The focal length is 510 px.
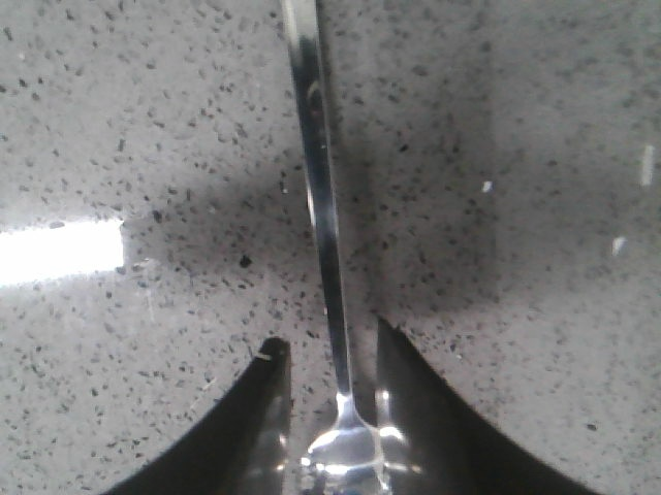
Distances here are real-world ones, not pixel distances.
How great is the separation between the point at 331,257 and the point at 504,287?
56 millimetres

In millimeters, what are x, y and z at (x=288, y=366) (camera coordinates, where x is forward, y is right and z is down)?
(110, -8, 28)

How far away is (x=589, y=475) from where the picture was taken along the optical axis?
0.183 m

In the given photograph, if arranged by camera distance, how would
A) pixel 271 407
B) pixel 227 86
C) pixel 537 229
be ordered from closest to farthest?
pixel 271 407 → pixel 227 86 → pixel 537 229

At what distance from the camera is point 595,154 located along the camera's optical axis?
0.498ft

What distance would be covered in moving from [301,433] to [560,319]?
0.092m

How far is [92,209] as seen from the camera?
140mm

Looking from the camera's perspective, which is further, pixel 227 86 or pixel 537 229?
pixel 537 229

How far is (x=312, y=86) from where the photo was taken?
13.7 centimetres

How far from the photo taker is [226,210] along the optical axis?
144 millimetres

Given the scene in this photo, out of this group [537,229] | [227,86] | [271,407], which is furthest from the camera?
[537,229]

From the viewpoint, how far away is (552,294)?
0.533 ft

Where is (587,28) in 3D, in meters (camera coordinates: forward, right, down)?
(0.142, 0.072, -0.058)

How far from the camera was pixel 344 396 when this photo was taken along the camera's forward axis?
16.3 cm

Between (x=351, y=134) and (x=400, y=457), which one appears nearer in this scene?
(x=400, y=457)

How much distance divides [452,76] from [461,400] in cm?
9.2

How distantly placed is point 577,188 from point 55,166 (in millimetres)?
149

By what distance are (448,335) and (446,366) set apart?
1.1 centimetres

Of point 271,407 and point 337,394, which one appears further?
point 337,394

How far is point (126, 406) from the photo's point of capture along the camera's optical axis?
0.157 metres

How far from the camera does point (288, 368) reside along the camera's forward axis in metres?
0.110

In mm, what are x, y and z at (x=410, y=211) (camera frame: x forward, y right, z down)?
(150, 25, -7)

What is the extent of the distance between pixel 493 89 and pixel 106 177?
0.359 feet
